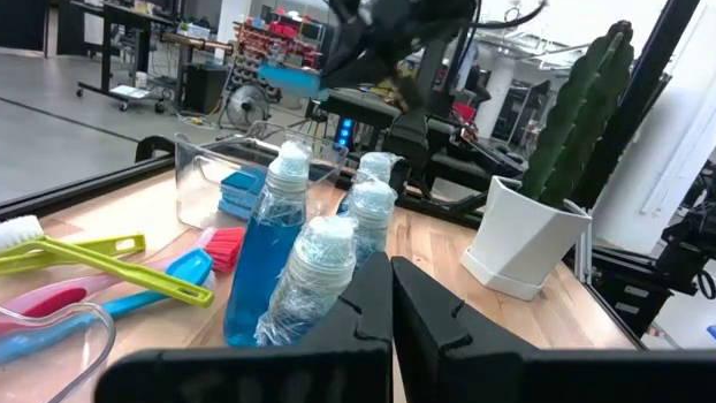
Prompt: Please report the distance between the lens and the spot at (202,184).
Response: Somewhere near 0.46 metres.

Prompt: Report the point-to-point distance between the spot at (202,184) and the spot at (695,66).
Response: Roughly 3.68 metres in a straight line.

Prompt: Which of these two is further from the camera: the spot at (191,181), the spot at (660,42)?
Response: The spot at (660,42) is further.

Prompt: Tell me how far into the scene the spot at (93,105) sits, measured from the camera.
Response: About 3.27 metres from the camera.

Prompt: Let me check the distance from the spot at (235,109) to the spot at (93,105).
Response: About 1.21 metres apart.

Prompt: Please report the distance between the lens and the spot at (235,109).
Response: Approximately 3.48 metres.

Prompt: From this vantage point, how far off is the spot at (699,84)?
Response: Close to 2.73 metres.

